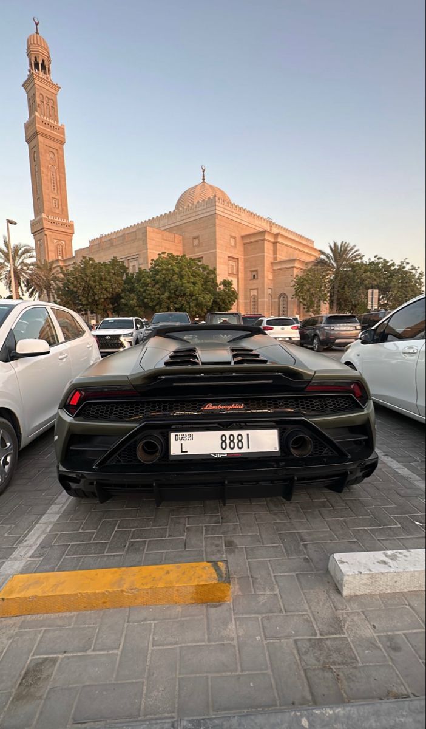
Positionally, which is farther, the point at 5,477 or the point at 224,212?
the point at 224,212

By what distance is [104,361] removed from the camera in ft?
8.17

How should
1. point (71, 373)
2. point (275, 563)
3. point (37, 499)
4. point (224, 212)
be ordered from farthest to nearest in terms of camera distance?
point (224, 212)
point (71, 373)
point (37, 499)
point (275, 563)

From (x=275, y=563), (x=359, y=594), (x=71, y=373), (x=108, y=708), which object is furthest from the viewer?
(x=71, y=373)

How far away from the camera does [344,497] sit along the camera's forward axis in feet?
8.56

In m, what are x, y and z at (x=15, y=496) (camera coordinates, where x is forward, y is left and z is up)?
(2.80, 1.62, -1.08)

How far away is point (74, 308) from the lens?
39.3 metres

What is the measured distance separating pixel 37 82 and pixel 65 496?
275 feet

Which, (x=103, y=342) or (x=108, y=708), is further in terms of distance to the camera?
(x=103, y=342)

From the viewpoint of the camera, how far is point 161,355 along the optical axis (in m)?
2.30

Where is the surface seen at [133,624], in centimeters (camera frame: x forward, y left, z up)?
(155, 36, -118)

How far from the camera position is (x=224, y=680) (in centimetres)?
128

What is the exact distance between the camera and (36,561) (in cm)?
200

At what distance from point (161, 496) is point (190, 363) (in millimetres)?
756

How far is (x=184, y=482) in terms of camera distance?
183 cm

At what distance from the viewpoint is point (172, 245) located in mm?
50938

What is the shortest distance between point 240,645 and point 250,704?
0.23 meters

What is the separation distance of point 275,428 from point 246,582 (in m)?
0.81

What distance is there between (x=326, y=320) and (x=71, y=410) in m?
12.5

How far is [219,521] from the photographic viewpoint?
2336mm

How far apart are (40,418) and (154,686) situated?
2.70 metres

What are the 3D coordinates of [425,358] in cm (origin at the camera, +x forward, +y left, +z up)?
(317, -198, 6)

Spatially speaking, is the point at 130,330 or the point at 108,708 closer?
the point at 108,708
